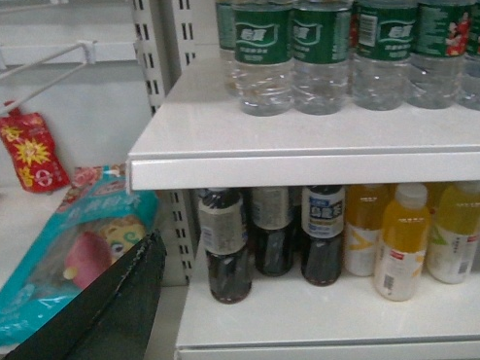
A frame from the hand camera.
- Width across the snack bag at (24, 134), please. (Unit: mm) Just the number.
= 88
- What size is the snack bag at (24, 134) along its longest edge in mm? Just the number.
= 162
